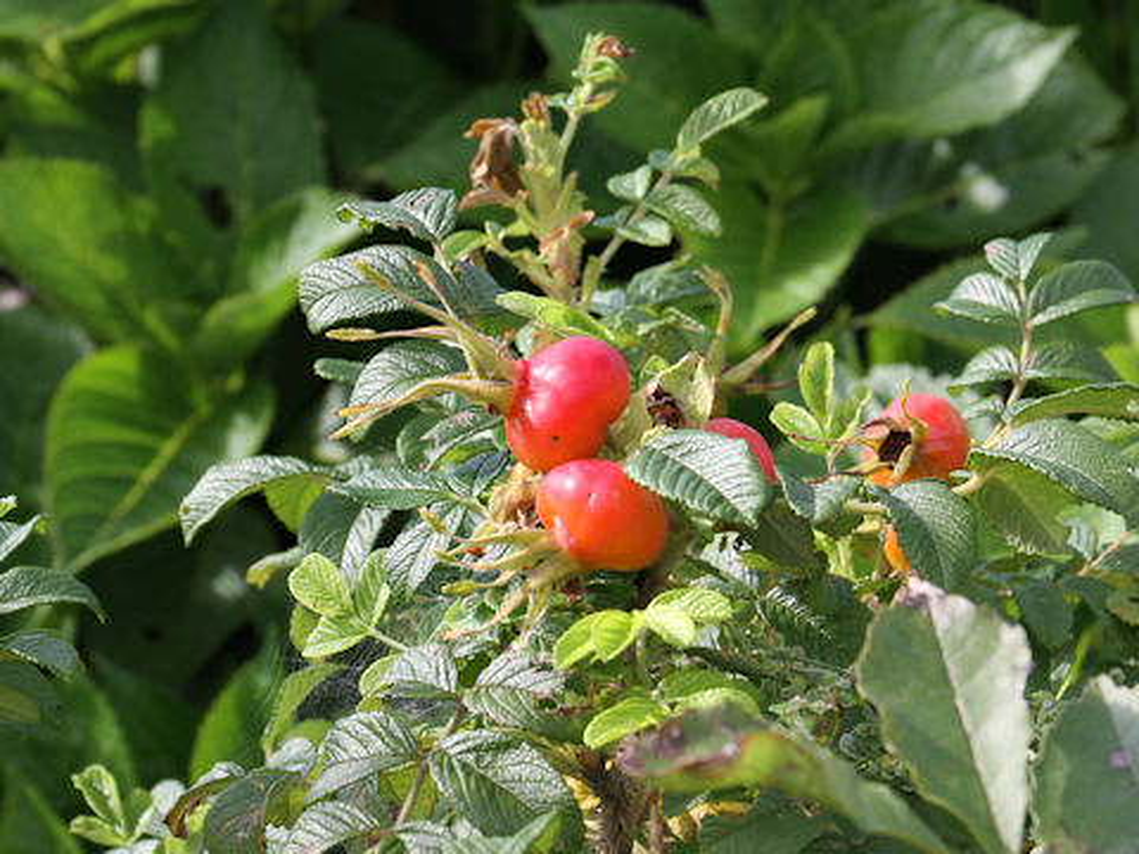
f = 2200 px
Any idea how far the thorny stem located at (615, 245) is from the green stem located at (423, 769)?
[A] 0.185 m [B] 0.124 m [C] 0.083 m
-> B
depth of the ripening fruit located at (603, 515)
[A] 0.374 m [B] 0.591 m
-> A
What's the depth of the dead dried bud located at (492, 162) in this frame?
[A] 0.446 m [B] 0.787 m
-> A
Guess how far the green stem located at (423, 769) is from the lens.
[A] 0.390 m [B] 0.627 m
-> A
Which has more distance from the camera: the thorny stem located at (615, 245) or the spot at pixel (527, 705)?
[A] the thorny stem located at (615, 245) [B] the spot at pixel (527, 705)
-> A
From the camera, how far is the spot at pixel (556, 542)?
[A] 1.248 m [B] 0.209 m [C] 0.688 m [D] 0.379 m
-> D
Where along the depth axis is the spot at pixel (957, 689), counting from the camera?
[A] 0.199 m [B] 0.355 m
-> B
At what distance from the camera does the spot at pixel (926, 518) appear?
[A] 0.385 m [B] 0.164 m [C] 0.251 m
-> A
